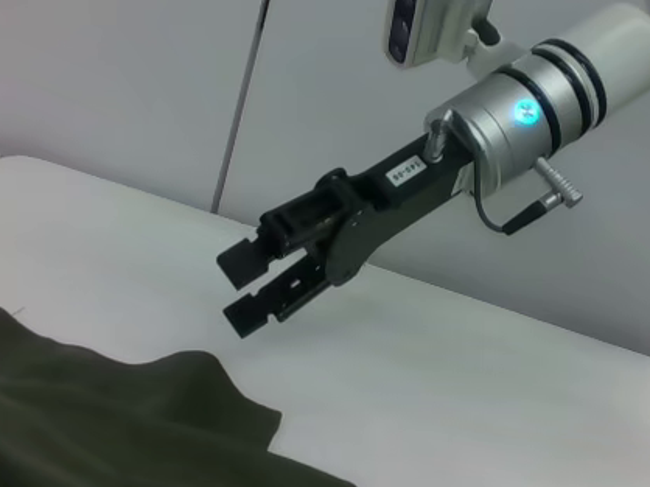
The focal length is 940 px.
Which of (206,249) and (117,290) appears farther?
(206,249)

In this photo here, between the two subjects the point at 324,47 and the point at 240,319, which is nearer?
the point at 240,319

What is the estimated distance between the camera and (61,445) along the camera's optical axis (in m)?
0.41

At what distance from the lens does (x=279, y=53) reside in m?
0.77

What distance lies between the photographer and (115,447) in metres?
0.43

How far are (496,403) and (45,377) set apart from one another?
0.28 metres

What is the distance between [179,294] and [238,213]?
0.648 ft

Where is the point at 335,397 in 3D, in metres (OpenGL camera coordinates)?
(0.006, -0.089, -0.550)

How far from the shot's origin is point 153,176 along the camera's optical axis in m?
0.82

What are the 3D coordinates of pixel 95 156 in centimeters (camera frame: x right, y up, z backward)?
(-20.0, 7.6, -82.3)

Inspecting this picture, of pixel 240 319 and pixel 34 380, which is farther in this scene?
pixel 240 319

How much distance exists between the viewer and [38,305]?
55.8 cm

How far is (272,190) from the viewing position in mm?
804

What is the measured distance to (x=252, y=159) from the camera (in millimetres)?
800

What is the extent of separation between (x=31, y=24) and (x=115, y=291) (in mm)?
316

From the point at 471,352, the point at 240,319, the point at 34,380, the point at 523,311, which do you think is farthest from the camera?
the point at 523,311

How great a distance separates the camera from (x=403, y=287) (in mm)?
766

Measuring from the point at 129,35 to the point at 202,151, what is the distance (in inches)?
4.53

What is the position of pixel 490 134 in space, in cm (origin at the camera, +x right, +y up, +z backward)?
(9.0, 6.0, -51.8)

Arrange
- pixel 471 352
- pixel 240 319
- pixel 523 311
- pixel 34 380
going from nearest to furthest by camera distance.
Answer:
pixel 34 380
pixel 240 319
pixel 471 352
pixel 523 311

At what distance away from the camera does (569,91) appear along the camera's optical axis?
1.743 feet

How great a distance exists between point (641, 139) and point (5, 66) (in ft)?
1.75

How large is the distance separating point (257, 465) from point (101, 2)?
1.591 ft
